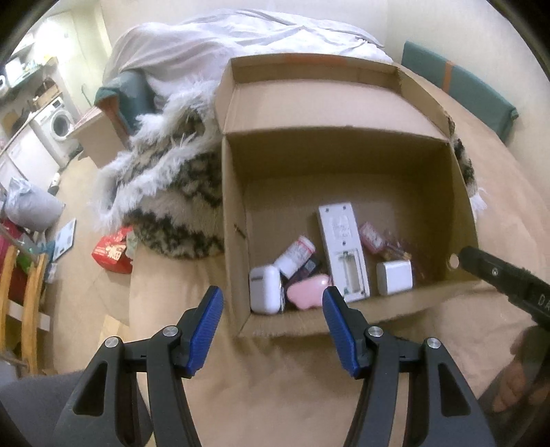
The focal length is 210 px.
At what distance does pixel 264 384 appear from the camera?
19.6 centimetres

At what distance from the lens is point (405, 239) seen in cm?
26.1

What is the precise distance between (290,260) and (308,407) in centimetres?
17.8

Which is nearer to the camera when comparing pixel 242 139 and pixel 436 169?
pixel 242 139

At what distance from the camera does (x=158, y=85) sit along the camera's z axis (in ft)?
1.170

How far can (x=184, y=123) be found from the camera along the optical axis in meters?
0.242

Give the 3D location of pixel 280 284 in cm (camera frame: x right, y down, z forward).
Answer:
(0.8, 5.6, 22.9)

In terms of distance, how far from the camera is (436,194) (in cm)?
23.3

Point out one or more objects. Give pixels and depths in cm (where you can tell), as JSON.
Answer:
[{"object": "cardboard box", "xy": [237, 206]}, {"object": "remote", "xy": [341, 248], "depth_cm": 24.3}]

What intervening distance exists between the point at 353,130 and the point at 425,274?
0.730 feet

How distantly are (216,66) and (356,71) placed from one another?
11.15 inches

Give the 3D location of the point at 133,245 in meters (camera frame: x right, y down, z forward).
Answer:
(-0.484, 0.040, 0.624)

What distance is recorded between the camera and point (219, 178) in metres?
0.251

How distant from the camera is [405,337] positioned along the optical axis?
0.209 m

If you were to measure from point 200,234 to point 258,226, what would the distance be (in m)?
0.076

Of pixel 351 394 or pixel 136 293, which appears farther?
pixel 136 293

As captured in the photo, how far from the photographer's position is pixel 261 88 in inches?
9.89

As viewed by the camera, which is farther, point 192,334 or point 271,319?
point 271,319
